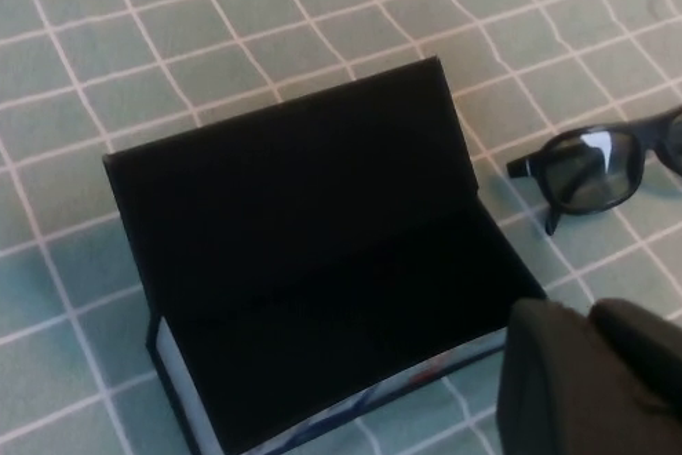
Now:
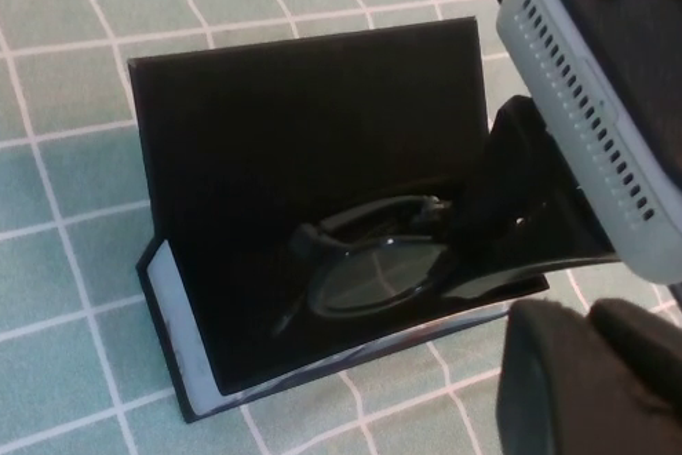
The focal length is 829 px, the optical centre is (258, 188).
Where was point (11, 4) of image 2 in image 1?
[12, 121]
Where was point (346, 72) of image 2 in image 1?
[311, 132]
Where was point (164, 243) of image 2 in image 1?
[162, 319]
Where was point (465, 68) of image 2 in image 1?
[430, 108]
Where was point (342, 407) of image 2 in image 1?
[360, 454]
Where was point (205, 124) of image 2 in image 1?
[181, 204]
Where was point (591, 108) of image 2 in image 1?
moved
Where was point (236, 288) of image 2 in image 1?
[231, 353]
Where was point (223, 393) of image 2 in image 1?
out of view
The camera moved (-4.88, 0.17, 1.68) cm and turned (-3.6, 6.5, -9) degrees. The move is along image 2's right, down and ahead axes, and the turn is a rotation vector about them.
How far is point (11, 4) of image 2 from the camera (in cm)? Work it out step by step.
In image 1: (12, 121)
Lens distortion: small
Corrected for the turn = (12, 121) rotated by (3.6, -6.5, 9) degrees = (-78, 17)
Shift in x = -78 - 11 = -89 px
Pixels from centre = -78 - 258 = -336 px
Depth = (focal length × move right - pixels from centre × move ahead) / shift = (829 × (-4.88) - (-336) × 1.68) / (-89) = (-4045.52 - (-564.48)) / (-89) = -3481.04 / (-89) = 39.1 cm
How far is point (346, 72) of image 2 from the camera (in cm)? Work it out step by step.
In image 1: (311, 132)
Lens distortion: small
Corrected for the turn = (311, 132) rotated by (3.6, -6.5, 9) degrees = (229, 81)
Shift in x = 229 - 346 = -117 px
Pixels from centre = 229 - 258 = -29 px
Depth = (focal length × move right - pixels from centre × move ahead) / shift = (829 × (-4.88) - (-29) × 1.68) / (-117) = (-4045.52 - (-48.72)) / (-117) = -3996.8 / (-117) = 34.2 cm
